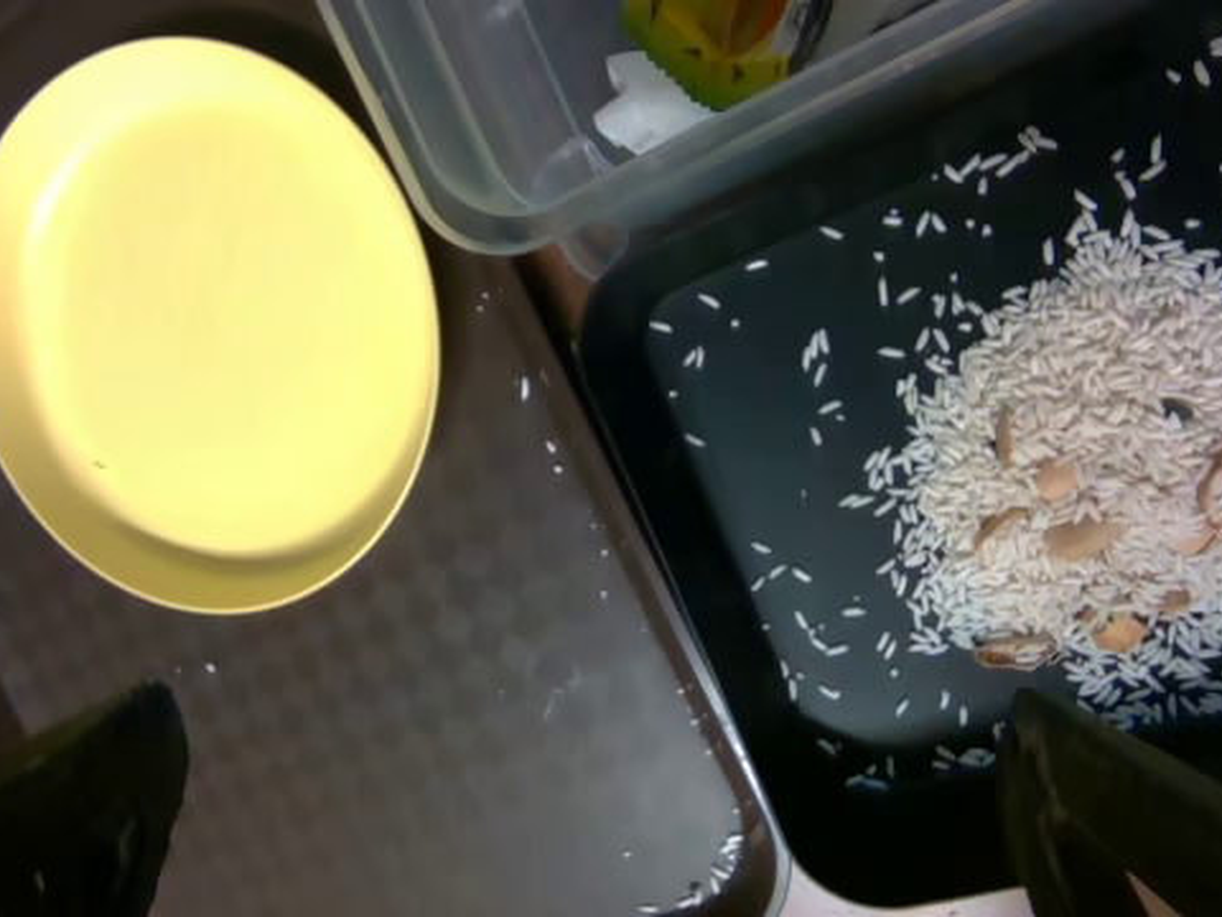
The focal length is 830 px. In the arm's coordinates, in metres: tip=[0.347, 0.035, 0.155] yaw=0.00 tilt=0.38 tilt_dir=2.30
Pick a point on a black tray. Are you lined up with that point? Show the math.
Black tray: at (897, 849)
Where the gripper would land: (722, 494)
Error right in the picture ≈ 0.056 m
Error up in the picture ≈ -0.105 m
Picture right, in the arm's axes = (cos(yaw), sin(yaw)) = (cos(0.00), sin(0.00)) = (1.000, 0.000)
Picture up, in the arm's axes = (-sin(yaw), cos(yaw)) = (0.000, 1.000)
Move = error right · picture right + error up · picture up = 0.056 · (1.000, 0.000) + (-0.105) · (0.000, 1.000) = (0.056, -0.105) m
Goal = tip + move = (0.347, 0.035) + (0.056, -0.105) = (0.403, -0.070) m
Length of the move = √(0.056² + (-0.105)²) = 0.119 m
Lined up (within 0.02 m)? 0.119 ≥ 0.02, so no
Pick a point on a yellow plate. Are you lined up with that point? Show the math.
Yellow plate: at (199, 342)
Where the gripper would land: (722, 494)
Error right in the picture ≈ -0.181 m
Error up in the picture ≈ 0.044 m
Picture right, in the arm's axes = (cos(yaw), sin(yaw)) = (cos(0.00), sin(0.00)) = (1.000, 0.000)
Picture up, in the arm's axes = (-sin(yaw), cos(yaw)) = (0.000, 1.000)
Move = error right · picture right + error up · picture up = -0.181 · (1.000, 0.000) + 0.044 · (0.000, 1.000) = (-0.181, 0.044) m
Goal = tip + move = (0.347, 0.035) + (-0.181, 0.044) = (0.166, 0.079) m
Length of the move = √((-0.181)² + 0.044²) = 0.186 m
Lined up (within 0.02 m)? 0.186 ≥ 0.02, so no
